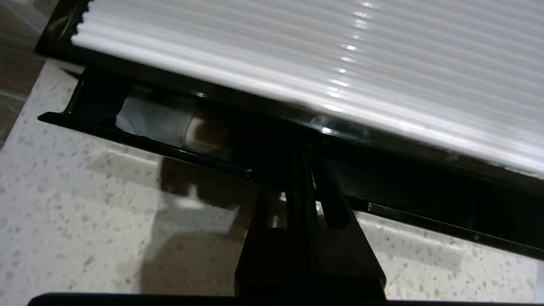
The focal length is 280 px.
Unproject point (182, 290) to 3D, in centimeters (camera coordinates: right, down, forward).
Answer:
(-4.8, 7.3, 14.7)

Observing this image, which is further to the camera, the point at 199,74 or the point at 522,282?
the point at 522,282

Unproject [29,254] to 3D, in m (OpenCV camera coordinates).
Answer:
(-0.130, 0.053, 0.147)

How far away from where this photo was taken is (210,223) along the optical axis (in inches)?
6.09

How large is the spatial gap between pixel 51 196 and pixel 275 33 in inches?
5.88

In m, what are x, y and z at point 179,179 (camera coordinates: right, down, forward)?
(-0.053, 0.014, 0.157)

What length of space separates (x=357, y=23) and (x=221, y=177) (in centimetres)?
10.2

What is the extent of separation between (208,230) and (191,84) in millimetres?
87

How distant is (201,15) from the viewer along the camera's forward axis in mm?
104

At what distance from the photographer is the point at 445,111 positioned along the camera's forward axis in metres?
0.102

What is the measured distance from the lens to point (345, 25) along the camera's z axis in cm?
10.7

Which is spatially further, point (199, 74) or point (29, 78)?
point (29, 78)

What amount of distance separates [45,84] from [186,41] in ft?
0.394

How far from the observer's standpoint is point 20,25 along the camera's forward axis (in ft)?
0.511

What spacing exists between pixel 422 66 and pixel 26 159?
20.5 centimetres

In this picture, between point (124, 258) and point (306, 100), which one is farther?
point (124, 258)

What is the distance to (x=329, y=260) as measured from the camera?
2.77 inches

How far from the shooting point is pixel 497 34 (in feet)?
0.359

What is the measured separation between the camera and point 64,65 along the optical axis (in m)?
0.103

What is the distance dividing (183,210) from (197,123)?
0.049 meters

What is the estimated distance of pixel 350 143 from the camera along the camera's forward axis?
0.101 metres
